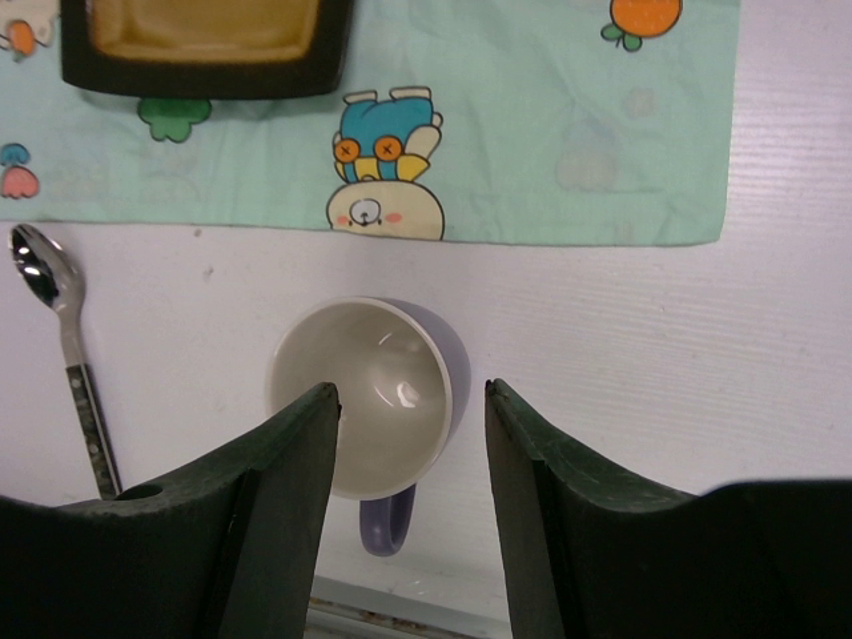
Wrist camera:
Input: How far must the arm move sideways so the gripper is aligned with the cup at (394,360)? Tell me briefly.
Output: 0.6 in left, approximately.
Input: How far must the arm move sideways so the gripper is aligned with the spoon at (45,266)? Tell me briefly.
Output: 9.6 in left, approximately.
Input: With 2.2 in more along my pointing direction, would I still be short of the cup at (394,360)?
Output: Yes
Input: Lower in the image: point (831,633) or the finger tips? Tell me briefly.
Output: In the image, point (831,633) appears lower than the finger tips.
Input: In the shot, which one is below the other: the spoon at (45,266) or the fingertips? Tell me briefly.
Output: The fingertips appear below the spoon at (45,266) in the shot.
